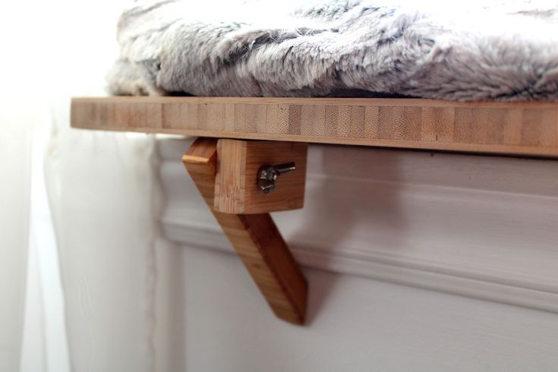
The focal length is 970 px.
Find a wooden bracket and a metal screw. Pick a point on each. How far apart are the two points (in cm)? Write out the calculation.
Wooden bracket: pixel (252, 211), depth ≈ 54.0 cm
Metal screw: pixel (272, 175), depth ≈ 54.5 cm
Difference in the image plane ≈ 2.3 cm
Depth difference = 54.5 − 54.0 = 0.5 cm
Total distance = √(difference in the image plane² + depth difference²) = √(2.3² + 0.5²) = 2.4 cm
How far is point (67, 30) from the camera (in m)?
0.638
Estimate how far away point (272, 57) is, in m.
0.498
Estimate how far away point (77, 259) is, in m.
0.653
